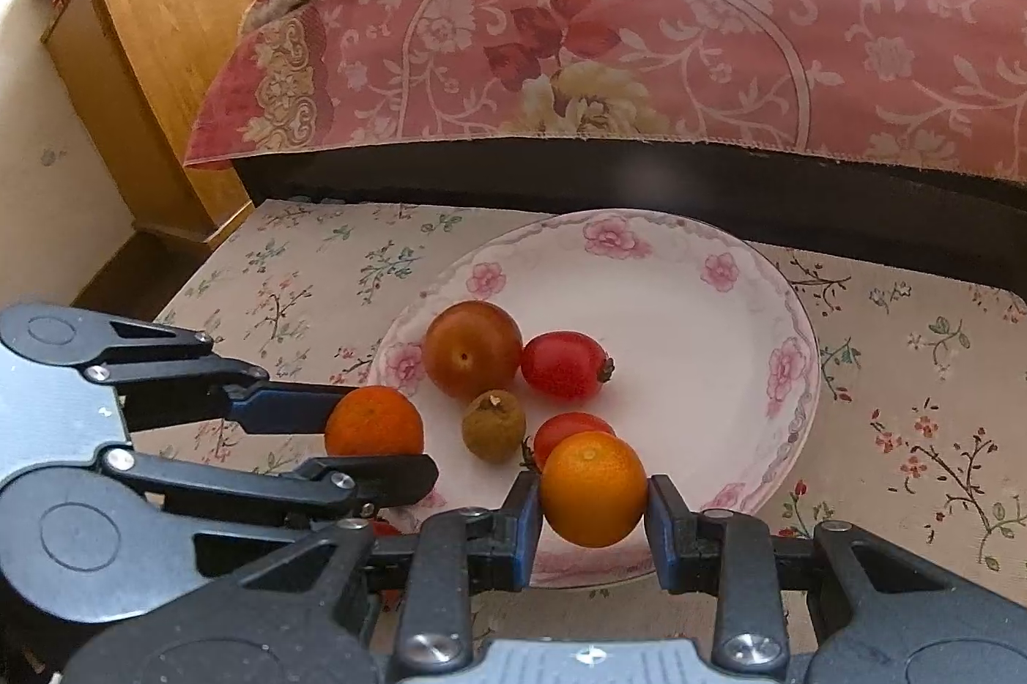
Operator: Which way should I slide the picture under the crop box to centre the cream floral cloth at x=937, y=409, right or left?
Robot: Left
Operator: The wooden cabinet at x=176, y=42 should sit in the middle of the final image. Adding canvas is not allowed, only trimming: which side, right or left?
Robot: Right
